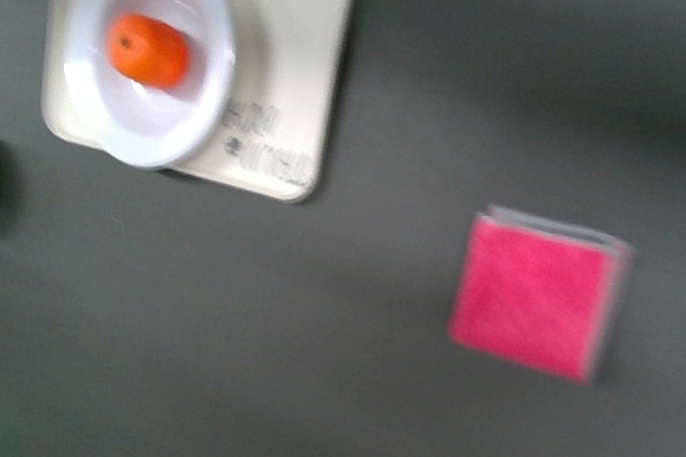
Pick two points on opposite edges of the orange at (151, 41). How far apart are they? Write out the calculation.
Real size: about 6.5 cm
Edge pixels: (133, 80), (162, 21)
Apparent size = sqrt((162 - 133)^2 + (80 - 21)^2) = 66 px
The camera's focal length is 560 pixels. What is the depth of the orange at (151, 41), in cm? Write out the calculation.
Depth = focal length * real size / apparent size = 560 * 6.5 / 66 = 55.2 cm
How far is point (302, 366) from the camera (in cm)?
57.7
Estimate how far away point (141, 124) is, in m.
0.618
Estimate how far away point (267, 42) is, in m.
0.549
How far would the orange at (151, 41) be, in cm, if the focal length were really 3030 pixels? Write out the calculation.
Depth = focal length * real size / apparent size = 3030 * 6.5 / 66 = 298.4 cm
